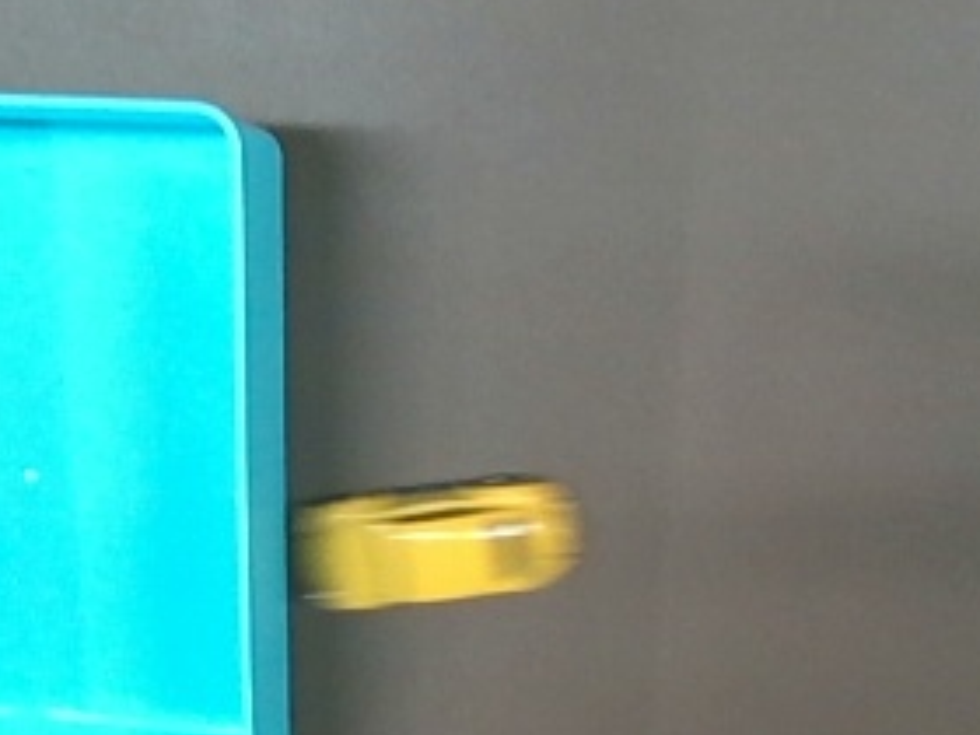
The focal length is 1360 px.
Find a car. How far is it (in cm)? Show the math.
Position in the image: (439, 544)
Opposite edges: (300, 559), (578, 526)
Size in pixels = sqrt((578 - 300)^2 + (559 - 526)^2) = 280 px
Actual size ≈ 12.1 cm
Distance from the camera = focal length * actual size / size in pixels = 1360 * 12.1 / 280 = 58.8 cm
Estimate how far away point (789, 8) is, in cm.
51.8
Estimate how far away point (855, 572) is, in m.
0.584
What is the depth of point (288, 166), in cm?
54.2
